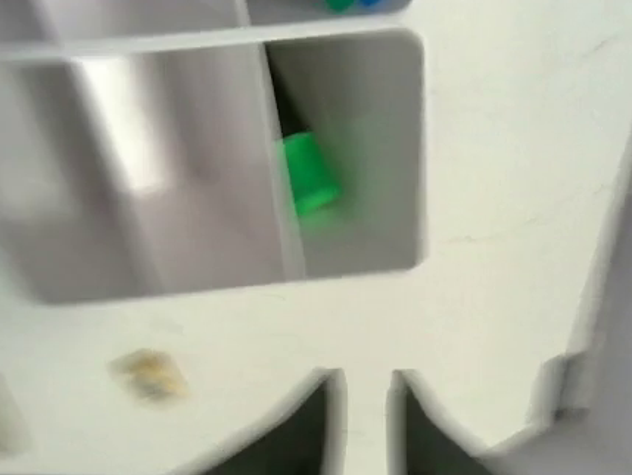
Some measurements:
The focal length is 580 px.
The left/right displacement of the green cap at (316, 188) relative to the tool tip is 1 inch to the left.
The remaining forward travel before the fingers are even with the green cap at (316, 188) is 6 inches.
